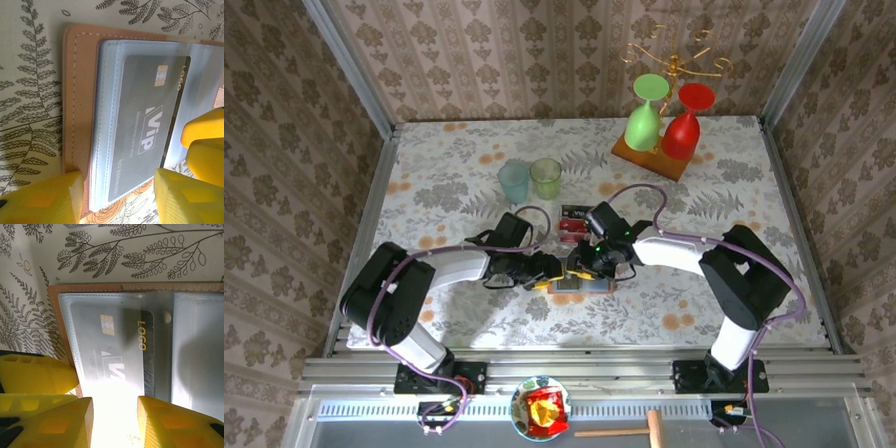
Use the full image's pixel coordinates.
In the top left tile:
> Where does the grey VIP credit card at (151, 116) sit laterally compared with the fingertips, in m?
0.02 metres right
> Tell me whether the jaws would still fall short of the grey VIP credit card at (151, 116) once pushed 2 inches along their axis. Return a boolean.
False
